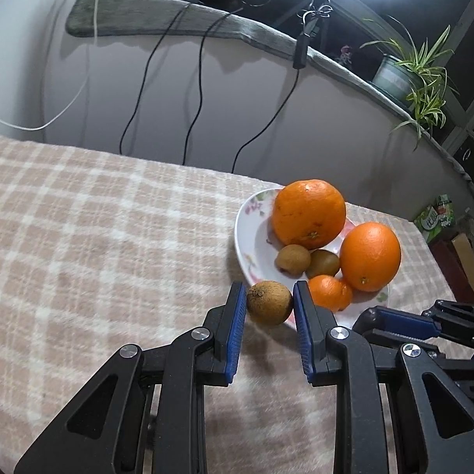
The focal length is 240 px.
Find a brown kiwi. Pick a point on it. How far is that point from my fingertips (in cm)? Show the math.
Where the fingertips would meet: at (269, 289), depth ≈ 13.1 cm
Brown kiwi: at (269, 303), depth ≈ 12.1 cm
Forward = object depth - fingertip depth = 12.1 - 13.1 = -1.0 cm
Right of the fingertips ≈ 0.0 cm
Down from the fingertips ≈ 0.5 cm
Total distance = sqrt(forward^2 + right^2 + down^2) = sqrt((-1.0)^2 + 0.0^2 + 0.5^2) = 1.1 cm
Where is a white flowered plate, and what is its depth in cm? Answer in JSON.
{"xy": [249, 236], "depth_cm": 20.9}
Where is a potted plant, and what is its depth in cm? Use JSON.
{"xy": [411, 73], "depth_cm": 42.9}
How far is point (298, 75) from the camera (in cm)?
36.8
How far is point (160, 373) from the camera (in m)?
0.06
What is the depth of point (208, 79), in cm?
34.6
